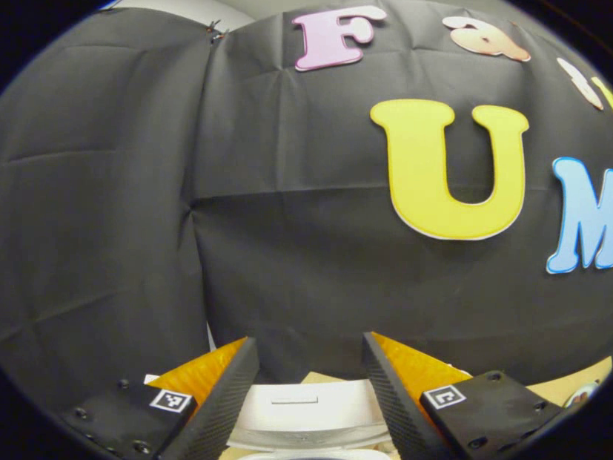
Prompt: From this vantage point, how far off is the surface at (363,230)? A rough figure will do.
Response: 53 centimetres.

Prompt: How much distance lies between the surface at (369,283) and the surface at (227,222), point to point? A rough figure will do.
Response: 43 centimetres.

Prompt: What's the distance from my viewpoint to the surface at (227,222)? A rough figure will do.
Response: 65 centimetres.

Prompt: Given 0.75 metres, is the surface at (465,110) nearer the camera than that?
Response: Yes.

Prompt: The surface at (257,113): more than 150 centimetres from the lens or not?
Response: No.

